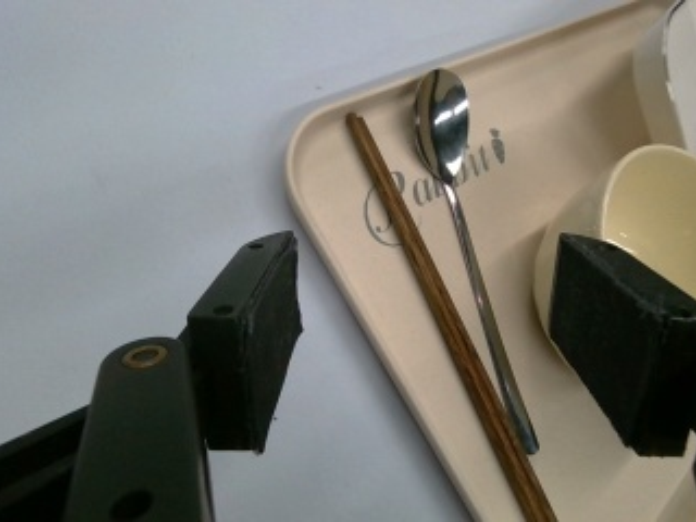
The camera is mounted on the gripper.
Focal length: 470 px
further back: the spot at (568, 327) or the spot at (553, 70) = spot at (553, 70)
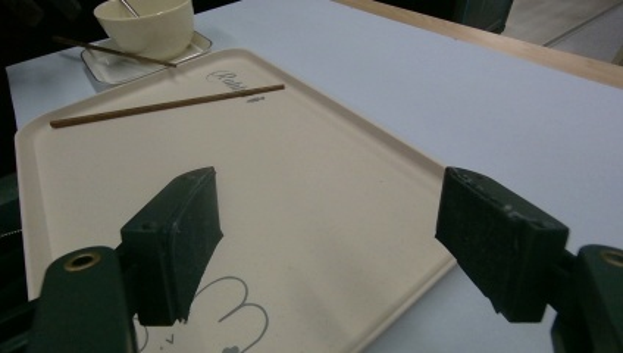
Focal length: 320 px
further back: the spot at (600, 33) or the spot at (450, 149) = spot at (600, 33)
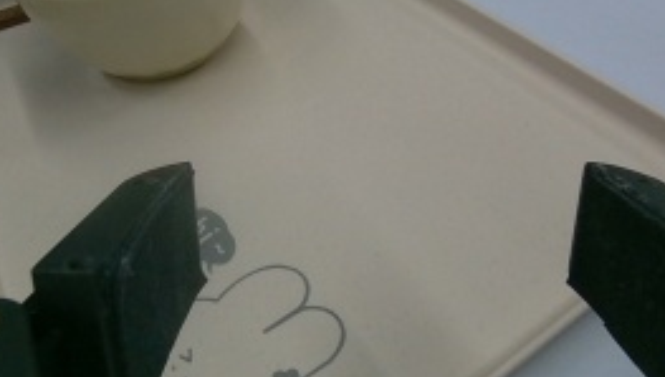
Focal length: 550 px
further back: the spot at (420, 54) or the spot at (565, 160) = spot at (420, 54)
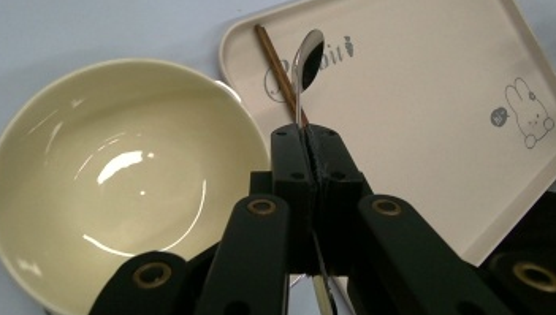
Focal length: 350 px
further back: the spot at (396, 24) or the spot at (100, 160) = spot at (396, 24)
